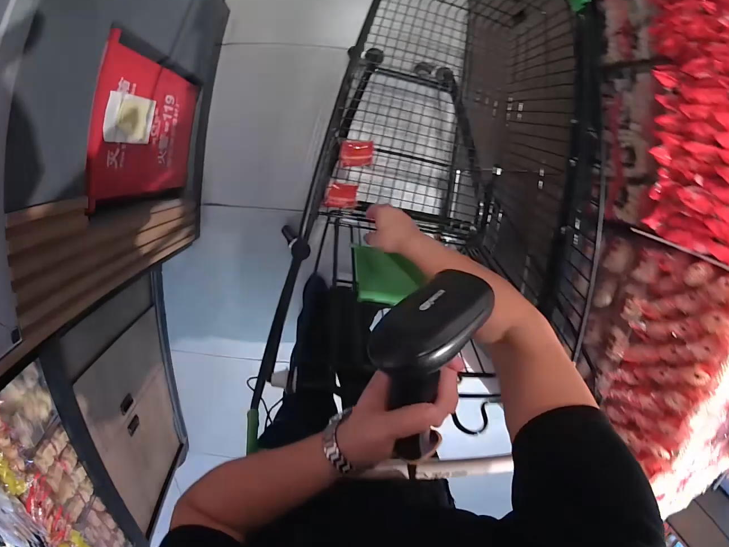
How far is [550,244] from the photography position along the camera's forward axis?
59.9 centimetres

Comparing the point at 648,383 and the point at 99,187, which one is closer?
the point at 648,383

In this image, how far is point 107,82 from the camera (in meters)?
0.445

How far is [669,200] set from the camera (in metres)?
0.324

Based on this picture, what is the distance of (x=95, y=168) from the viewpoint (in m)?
0.487

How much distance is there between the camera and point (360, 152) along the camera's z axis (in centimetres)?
71.8

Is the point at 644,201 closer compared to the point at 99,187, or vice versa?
the point at 644,201

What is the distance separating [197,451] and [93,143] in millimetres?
1411

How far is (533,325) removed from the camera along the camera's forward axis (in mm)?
356

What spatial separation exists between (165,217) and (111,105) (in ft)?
1.184

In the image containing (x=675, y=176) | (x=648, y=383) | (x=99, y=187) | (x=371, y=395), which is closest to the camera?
(x=371, y=395)

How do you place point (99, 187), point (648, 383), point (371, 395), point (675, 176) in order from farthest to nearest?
1. point (99, 187)
2. point (648, 383)
3. point (675, 176)
4. point (371, 395)

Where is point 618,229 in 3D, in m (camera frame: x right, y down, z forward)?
(0.416, -0.074, 0.453)

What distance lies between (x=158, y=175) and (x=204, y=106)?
341 mm

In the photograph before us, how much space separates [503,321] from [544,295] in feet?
0.969

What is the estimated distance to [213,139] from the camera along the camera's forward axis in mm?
1021

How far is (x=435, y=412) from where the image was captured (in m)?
0.251

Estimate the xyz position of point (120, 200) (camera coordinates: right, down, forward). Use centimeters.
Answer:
(-53.5, -16.2, 61.0)

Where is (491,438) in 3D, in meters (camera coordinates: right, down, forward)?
(0.158, 0.205, 0.376)

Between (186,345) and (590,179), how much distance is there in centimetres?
136.9

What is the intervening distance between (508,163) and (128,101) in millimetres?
846

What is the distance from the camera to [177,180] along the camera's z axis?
870 mm
